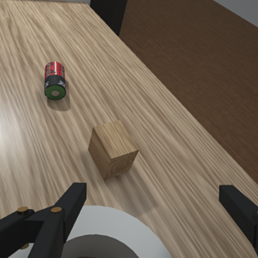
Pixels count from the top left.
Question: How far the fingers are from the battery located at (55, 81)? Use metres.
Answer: 0.199 meters

